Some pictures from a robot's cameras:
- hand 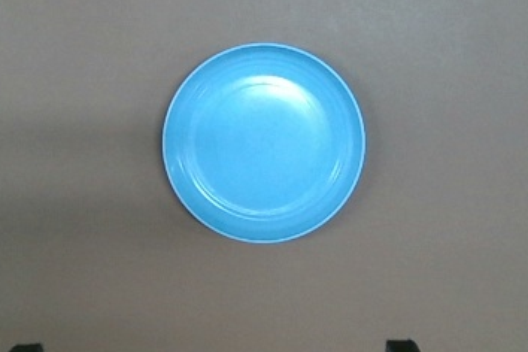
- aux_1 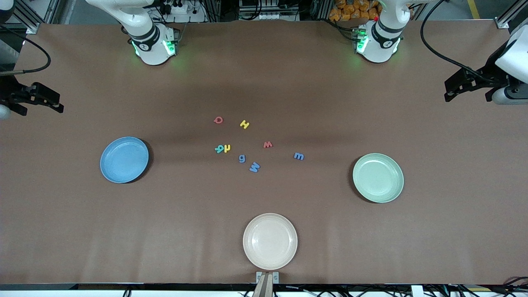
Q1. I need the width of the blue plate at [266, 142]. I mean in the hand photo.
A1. 7.8 in or so.

